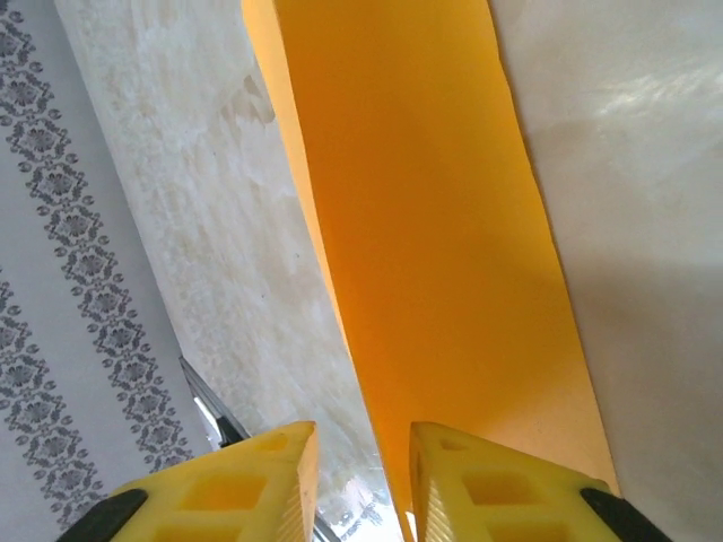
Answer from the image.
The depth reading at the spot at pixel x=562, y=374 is ninety-six millimetres.
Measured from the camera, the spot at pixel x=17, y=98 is five hundred sixty-three millimetres away.
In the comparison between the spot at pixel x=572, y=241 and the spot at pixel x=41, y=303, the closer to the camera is the spot at pixel x=572, y=241.
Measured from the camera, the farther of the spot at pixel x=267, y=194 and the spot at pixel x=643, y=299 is the spot at pixel x=267, y=194.
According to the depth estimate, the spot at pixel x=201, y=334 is four hundred seventy-one millimetres from the camera.
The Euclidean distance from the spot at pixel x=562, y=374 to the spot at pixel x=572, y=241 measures thirty millimetres.
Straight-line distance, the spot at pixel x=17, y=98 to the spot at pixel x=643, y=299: seven hundred twenty-eight millimetres.
